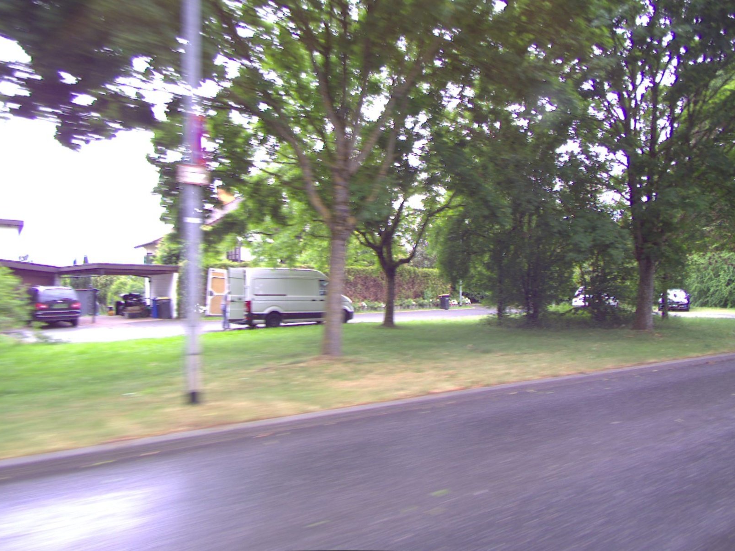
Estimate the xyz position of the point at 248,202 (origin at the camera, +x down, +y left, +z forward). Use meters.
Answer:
(-1.50, 2.55, 9.51)

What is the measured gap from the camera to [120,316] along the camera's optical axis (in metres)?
21.8

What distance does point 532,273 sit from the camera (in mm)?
16678

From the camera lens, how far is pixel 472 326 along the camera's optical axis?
50.8ft

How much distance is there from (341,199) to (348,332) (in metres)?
5.08

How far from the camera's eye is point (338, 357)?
7964 millimetres

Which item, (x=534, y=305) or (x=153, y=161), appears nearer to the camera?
(x=153, y=161)

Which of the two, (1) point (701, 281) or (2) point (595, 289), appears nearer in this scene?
(2) point (595, 289)

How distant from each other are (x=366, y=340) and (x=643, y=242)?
8631 millimetres

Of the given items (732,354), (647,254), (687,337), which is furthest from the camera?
(647,254)

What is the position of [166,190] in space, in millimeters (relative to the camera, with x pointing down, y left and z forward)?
(-1756, 4315, 9501)

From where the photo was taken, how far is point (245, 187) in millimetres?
11034

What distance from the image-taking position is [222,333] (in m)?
13.2

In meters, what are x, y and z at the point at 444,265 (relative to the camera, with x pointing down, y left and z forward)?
(-0.40, -3.04, 18.27)

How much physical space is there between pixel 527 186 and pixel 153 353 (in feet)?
32.4

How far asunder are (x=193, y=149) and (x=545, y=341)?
9.03m

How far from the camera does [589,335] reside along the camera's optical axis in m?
12.6

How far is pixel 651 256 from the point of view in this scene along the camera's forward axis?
14273mm

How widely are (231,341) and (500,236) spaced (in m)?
10.2

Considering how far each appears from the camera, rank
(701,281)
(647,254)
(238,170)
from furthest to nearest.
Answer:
1. (701,281)
2. (647,254)
3. (238,170)

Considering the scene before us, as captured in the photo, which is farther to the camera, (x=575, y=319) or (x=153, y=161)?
(x=575, y=319)

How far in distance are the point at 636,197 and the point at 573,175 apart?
2.12m

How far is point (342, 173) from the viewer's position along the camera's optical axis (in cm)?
822
